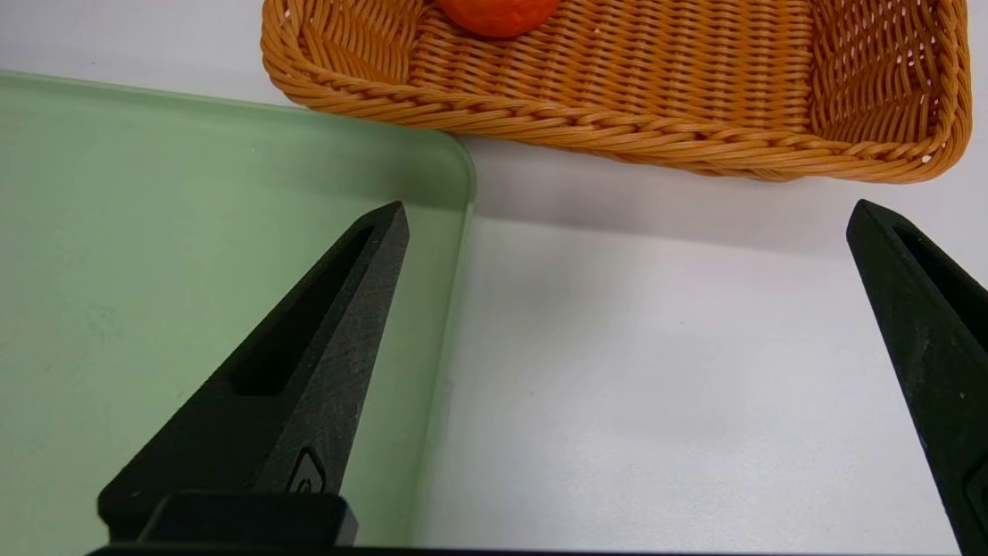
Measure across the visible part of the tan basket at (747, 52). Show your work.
Physical size ≈ 29.3 cm
Edges: (263, 51), (967, 51)
Size in the image = 967 - 263 = 704 px
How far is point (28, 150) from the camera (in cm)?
30.1
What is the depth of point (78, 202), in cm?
29.5
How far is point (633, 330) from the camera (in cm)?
29.9
